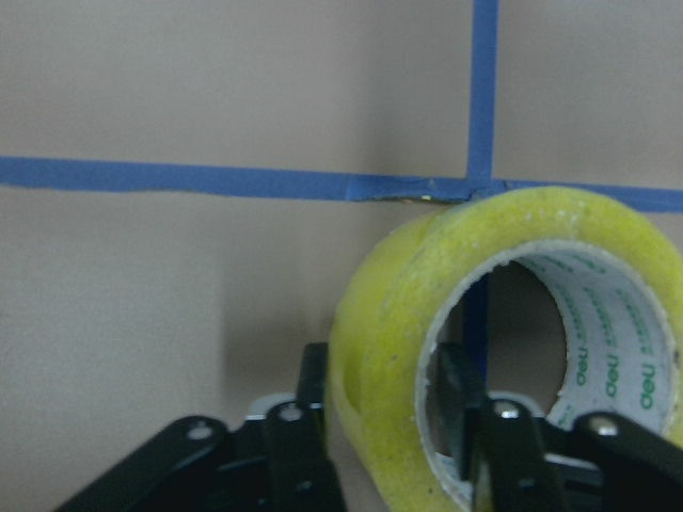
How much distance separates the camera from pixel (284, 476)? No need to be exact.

3 inches

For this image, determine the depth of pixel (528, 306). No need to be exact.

8 inches

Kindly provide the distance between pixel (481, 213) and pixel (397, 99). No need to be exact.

3 inches

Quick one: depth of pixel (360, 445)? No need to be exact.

5 inches

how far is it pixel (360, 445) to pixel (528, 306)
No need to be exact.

4 inches

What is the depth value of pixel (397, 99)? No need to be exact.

7 inches

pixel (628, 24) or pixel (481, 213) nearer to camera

pixel (481, 213)

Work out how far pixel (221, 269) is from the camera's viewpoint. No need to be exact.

7 inches

